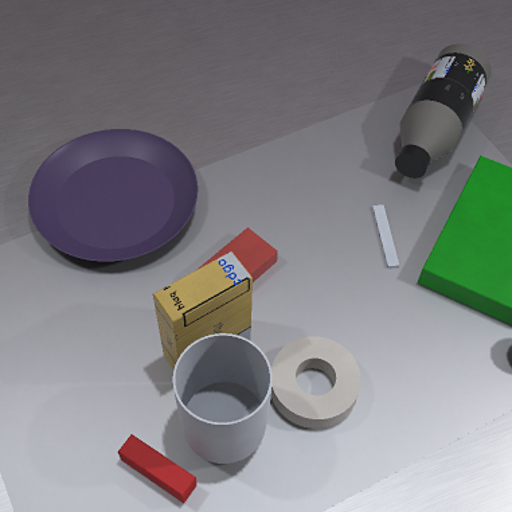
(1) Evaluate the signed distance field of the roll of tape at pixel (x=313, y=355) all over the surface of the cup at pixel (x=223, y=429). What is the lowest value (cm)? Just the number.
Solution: 0.9
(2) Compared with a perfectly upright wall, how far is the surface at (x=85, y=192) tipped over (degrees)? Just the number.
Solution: 90
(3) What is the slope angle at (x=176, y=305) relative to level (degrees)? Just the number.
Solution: 0
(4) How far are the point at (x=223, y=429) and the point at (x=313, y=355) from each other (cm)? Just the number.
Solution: 12.2
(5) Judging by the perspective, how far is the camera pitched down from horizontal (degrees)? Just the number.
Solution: 56
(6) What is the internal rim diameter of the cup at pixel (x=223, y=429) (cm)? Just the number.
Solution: 6.5
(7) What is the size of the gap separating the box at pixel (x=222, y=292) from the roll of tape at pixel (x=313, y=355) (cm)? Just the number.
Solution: 3.0
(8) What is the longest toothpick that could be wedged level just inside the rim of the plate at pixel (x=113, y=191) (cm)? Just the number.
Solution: 15.1
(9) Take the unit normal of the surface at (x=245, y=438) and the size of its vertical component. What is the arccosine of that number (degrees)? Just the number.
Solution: 89
